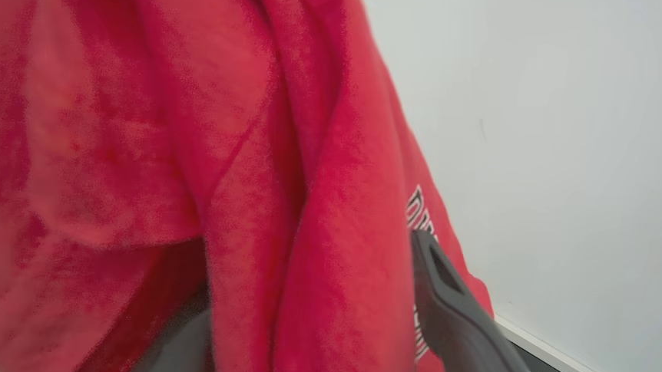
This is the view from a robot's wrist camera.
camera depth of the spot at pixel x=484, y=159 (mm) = 550
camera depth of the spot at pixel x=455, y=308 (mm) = 76
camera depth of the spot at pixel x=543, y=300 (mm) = 560
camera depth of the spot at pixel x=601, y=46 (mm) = 401
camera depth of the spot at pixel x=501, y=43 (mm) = 477
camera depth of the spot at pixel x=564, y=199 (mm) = 485
